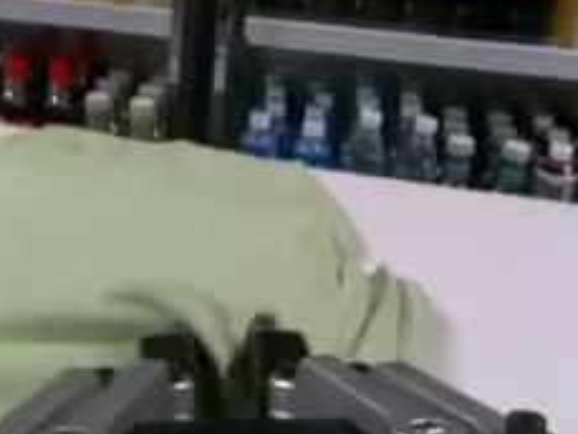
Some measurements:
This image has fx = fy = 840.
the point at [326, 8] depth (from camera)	1221 mm
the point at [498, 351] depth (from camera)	368 mm
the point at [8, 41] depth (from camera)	1464 mm
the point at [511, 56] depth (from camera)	1188 mm
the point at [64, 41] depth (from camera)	1421 mm
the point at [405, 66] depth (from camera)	1459 mm
